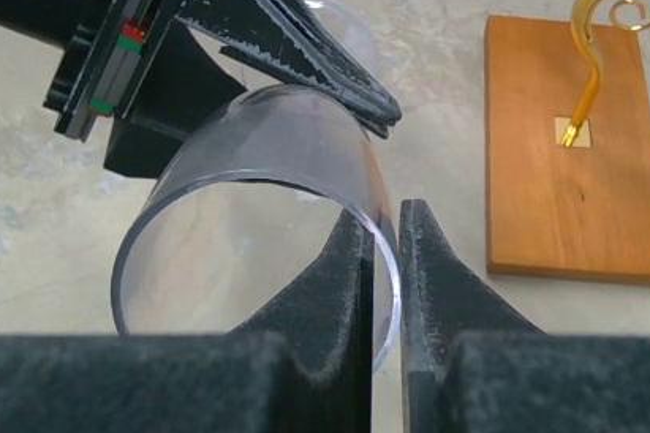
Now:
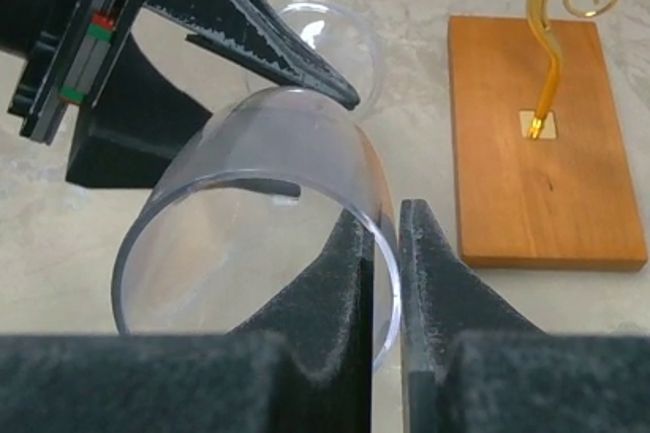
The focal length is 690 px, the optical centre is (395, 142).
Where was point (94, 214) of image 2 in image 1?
[126, 199]
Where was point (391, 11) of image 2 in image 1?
[428, 7]
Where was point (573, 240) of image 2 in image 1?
[602, 253]
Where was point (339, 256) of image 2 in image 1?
on the gripper
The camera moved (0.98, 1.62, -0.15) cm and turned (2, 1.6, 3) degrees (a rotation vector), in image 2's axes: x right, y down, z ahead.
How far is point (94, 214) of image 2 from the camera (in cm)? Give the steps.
Same point in image 1: (126, 199)
Lens distortion: small
Without the rotation = (126, 199) rotated by (-2, -1.6, -3) degrees = (107, 239)
Parallax in y = 239 - 214 = 25 px
Pixels from centre = 239 - 142 = 97 px
Depth = (focal length * move down - pixels from centre * move ahead) / parallax = (690 * 1.62 - 97 * (-0.15)) / 25 = (1117.8 - (-14.55)) / 25 = 1132.35 / 25 = 45.3 cm
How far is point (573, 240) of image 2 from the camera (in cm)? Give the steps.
Same point in image 1: (602, 253)
Lens distortion: small
Without the rotation = (602, 253) rotated by (-2, -1.6, -3) degrees = (588, 266)
Parallax in y = 266 - 240 = 26 px
Pixels from centre = 266 - 142 = 124 px
Depth = (focal length * move down - pixels from centre * move ahead) / parallax = (690 * 1.62 - 124 * (-0.15)) / 26 = (1117.8 - (-18.6)) / 26 = 1136.4 / 26 = 43.7 cm
